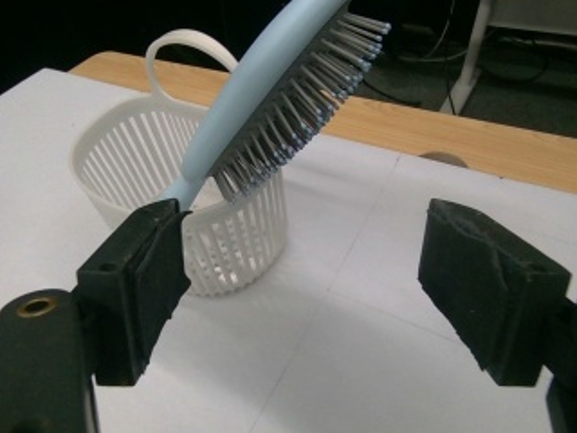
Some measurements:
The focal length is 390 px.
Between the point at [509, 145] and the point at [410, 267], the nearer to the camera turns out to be the point at [410, 267].
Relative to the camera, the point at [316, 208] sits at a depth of 0.31 meters.
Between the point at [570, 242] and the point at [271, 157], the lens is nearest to the point at [271, 157].
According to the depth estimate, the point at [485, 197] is 0.31 meters from the camera.
